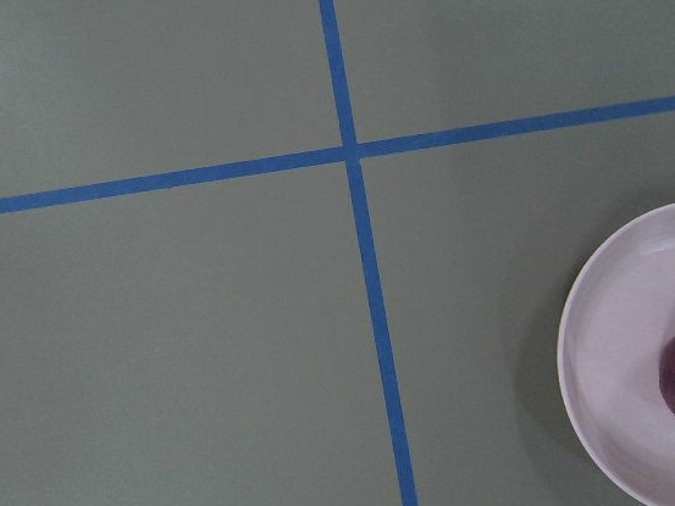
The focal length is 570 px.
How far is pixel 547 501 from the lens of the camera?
1.231 feet

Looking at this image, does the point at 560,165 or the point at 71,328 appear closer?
the point at 71,328

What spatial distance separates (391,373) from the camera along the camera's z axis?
373mm

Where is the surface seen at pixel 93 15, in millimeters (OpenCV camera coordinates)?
(-164, -160, 373)

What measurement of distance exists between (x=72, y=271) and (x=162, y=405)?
4.15 inches

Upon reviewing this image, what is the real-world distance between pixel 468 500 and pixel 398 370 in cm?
9.5

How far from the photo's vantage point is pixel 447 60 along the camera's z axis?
385mm

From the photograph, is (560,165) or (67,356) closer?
(67,356)

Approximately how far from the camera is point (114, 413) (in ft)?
1.18

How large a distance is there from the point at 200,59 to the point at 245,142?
64mm

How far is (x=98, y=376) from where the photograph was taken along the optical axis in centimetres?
36.1

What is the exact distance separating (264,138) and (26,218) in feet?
0.54

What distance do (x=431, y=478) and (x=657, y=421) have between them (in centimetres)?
15.1

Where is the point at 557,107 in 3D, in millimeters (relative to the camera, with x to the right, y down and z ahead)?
(148, -98, 388)

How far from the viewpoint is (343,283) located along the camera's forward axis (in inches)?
14.71

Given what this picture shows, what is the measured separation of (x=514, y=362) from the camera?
378 millimetres

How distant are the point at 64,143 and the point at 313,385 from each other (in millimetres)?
229

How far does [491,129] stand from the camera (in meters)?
0.39

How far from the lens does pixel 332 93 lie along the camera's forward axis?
0.38m

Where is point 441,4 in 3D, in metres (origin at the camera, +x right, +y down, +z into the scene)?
(0.071, -0.170, 0.387)
